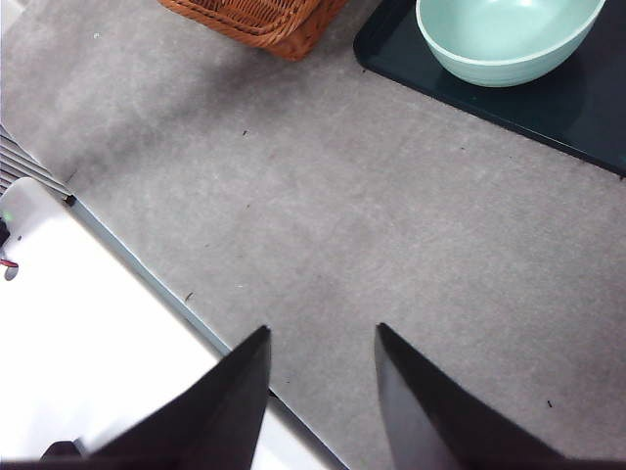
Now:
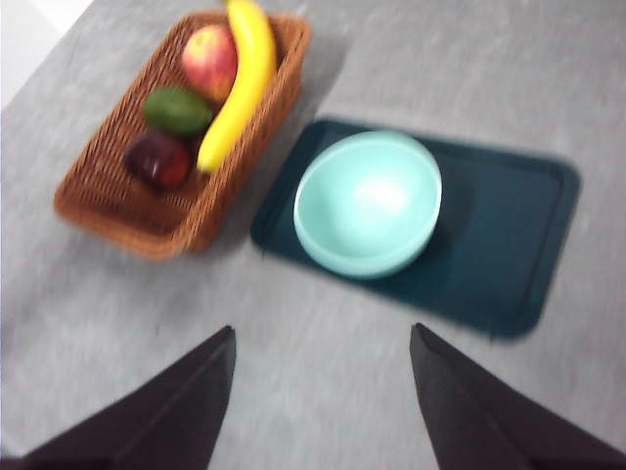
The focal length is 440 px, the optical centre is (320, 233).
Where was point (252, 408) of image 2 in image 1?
[331, 213]
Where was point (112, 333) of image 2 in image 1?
[200, 130]
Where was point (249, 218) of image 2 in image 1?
[356, 30]
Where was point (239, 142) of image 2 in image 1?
out of view
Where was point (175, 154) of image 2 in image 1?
out of view
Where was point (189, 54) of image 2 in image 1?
out of view
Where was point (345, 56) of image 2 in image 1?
out of view
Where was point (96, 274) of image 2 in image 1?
[189, 74]
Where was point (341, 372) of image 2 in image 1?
[433, 191]
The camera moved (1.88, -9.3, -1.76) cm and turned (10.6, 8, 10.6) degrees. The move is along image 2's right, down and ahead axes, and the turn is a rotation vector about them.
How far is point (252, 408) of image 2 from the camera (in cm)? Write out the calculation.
Same point in image 1: (331, 213)
Lens distortion: small
With the camera's turn undone = (331, 213) rotated by (-10.6, -8, -10.6) degrees = (273, 299)
Shift in y = 299 - 408 = -109 px
Pixels from centre = 299 - 233 = 66 px
Depth = (focal length · move down - pixels from centre · move ahead) / shift = (440 · (-9.3) - 66 · (-1.76)) / (-109) = (-4092 - (-116.16)) / (-109) = -3975.84 / (-109) = 36.5 cm
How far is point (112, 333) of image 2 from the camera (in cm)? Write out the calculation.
Same point in image 1: (200, 130)
Lens distortion: small
With the camera's turn undone = (200, 130) rotated by (-10.6, -8, -10.6) degrees = (124, 240)
Shift in y = 240 - 333 = -93 px
Pixels from centre = 240 - 233 = 7 px
Depth = (focal length · move down - pixels from centre · move ahead) / shift = (440 · (-9.3) - 7 · (-1.76)) / (-93) = (-4092 - (-12.32)) / (-93) = -4079.68 / (-93) = 43.9 cm
